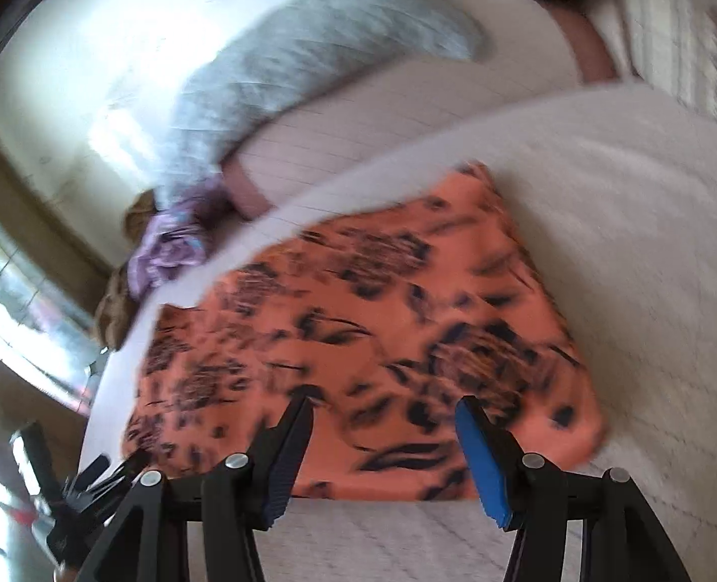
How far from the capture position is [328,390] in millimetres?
171

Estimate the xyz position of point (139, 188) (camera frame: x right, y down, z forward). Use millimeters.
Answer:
(-790, -385, 853)

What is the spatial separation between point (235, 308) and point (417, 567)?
0.300 metres

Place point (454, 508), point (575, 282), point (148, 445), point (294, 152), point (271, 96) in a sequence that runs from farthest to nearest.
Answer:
point (294, 152)
point (271, 96)
point (148, 445)
point (575, 282)
point (454, 508)

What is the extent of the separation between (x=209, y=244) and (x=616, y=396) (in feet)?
2.168

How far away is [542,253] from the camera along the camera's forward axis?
0.191 meters

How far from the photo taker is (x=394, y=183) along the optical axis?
359mm

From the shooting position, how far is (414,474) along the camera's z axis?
118 millimetres

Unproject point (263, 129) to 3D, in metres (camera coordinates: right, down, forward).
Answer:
(-0.166, -0.280, 0.459)

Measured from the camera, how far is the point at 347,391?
16.6cm

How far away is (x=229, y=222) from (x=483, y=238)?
0.582 metres

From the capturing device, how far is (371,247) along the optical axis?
253 mm

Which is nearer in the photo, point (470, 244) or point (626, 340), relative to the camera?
point (626, 340)

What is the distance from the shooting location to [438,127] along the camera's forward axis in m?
0.420

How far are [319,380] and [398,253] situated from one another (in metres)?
0.112

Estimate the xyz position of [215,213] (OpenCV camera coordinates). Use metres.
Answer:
(-0.319, -0.176, 0.618)

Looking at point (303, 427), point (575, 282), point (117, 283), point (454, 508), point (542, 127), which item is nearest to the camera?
point (303, 427)

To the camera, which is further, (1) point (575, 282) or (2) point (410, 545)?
(1) point (575, 282)

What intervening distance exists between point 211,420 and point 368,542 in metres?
0.145

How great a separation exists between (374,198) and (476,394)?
28.2cm

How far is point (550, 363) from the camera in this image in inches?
4.64

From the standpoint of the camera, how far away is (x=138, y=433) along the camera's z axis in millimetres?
251

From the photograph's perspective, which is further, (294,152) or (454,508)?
(294,152)
